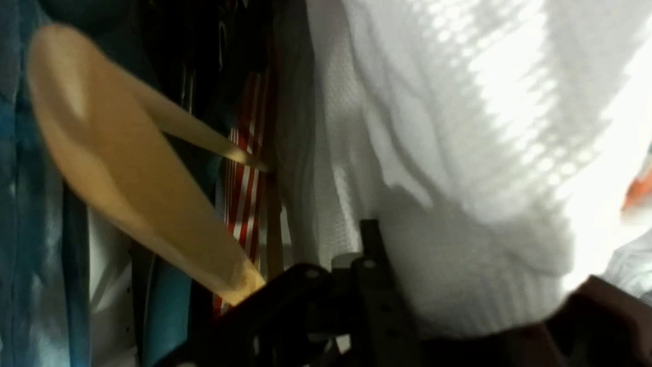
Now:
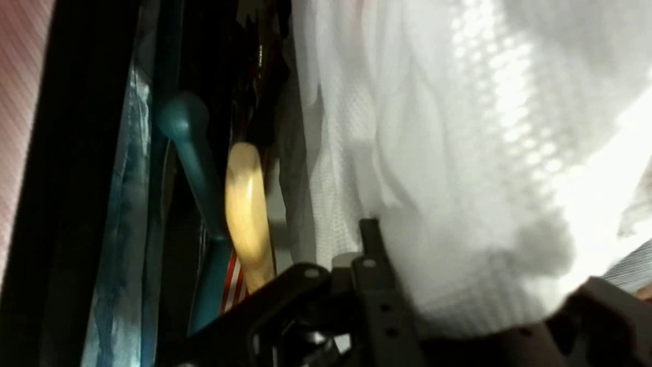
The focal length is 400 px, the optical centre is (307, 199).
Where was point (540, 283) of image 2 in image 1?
moved
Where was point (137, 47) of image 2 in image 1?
out of view
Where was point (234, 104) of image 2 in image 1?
[222, 25]
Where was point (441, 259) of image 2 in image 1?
moved
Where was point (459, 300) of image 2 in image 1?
moved
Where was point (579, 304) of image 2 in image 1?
on the gripper
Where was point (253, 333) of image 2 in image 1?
on the gripper
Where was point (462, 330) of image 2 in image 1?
on the gripper
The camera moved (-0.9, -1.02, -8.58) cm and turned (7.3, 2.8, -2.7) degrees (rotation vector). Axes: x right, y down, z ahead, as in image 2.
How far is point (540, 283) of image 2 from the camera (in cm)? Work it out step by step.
Match in image 1: it moved, so can't triangulate
Depth ≈ 9.9 cm
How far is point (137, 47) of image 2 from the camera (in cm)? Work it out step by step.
Match in image 1: out of view, so can't triangulate
Depth ≈ 25.3 cm
